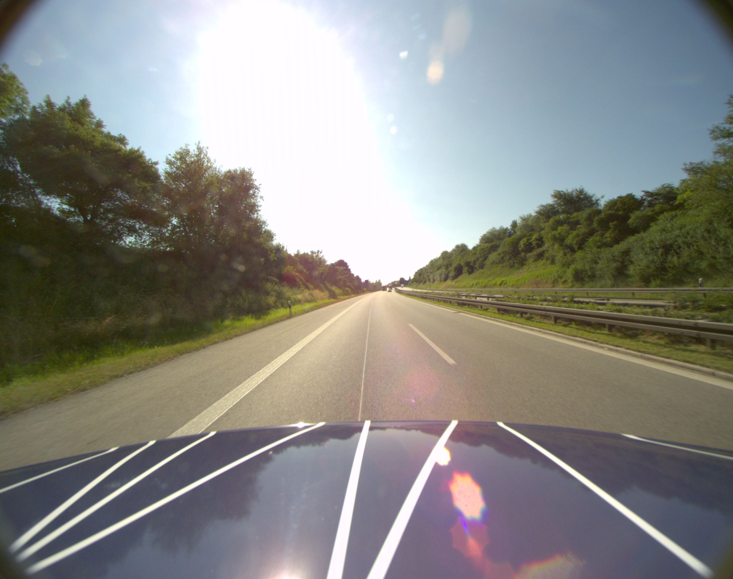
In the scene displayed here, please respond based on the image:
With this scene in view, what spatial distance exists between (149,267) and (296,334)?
1132cm

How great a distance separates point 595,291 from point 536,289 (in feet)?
49.3

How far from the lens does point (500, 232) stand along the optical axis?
7998 cm

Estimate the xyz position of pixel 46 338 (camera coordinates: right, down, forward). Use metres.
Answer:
(-8.81, 1.27, 7.06)

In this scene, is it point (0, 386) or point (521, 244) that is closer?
point (0, 386)

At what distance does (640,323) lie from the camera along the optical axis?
6007 millimetres

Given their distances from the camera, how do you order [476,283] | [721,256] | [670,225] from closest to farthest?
[721,256], [670,225], [476,283]

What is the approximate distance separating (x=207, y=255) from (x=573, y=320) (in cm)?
2454

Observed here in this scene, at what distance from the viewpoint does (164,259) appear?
735 inches

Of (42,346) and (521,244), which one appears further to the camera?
(521,244)

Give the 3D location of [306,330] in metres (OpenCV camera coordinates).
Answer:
(-2.58, 1.61, 10.89)

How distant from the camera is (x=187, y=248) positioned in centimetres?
2157

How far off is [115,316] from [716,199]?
33967 millimetres

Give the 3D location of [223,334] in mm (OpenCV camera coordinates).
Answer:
(-5867, 1684, 10429)

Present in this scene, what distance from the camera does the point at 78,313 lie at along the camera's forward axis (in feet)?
28.1

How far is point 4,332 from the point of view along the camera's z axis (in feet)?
21.5

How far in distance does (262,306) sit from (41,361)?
13.5 metres

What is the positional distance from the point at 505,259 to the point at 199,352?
203 feet

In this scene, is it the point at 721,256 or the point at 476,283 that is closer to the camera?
the point at 721,256

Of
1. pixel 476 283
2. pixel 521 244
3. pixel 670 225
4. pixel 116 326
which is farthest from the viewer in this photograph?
pixel 476 283

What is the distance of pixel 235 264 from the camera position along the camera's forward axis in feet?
78.1

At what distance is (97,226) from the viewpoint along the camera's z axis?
13.4 metres

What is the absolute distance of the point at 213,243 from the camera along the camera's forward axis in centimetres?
2249
